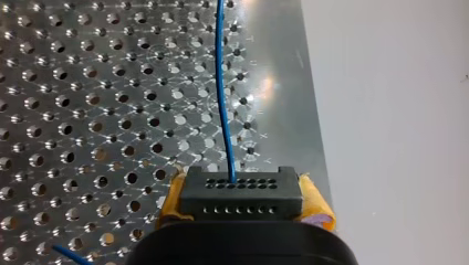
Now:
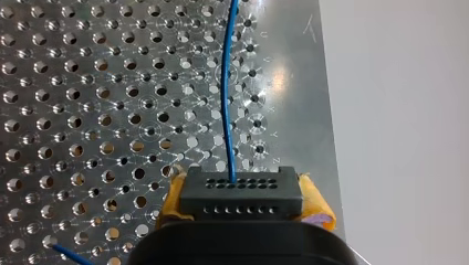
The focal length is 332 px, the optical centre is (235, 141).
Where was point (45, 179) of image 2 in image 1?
[38, 186]
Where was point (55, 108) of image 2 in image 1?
[46, 116]
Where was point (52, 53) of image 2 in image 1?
[40, 61]
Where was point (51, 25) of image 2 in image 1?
[39, 34]
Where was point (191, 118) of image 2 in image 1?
[182, 122]
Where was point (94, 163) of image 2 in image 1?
[86, 169]
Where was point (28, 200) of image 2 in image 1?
[20, 208]
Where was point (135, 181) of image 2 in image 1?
[128, 186]
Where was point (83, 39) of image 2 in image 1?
[71, 47]
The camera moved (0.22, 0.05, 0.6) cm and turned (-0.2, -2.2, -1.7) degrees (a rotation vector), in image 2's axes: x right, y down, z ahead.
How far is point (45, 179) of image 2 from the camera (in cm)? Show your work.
In image 1: (38, 186)
Lens distortion: small
With the camera's turn undone = (38, 186) rotated by (0.2, 2.2, 1.7) degrees = (54, 178)
Parallax in x = 54 - 45 = 9 px, too small to triangulate
Estimated depth: about 22.6 cm
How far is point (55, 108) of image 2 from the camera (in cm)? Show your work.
In image 1: (46, 116)
Lens distortion: small
With the camera's turn undone = (46, 116) rotated by (0.2, 2.2, 1.7) degrees = (63, 110)
Parallax in x = 63 - 55 = 8 px, too small to triangulate
Estimated depth: about 23.2 cm
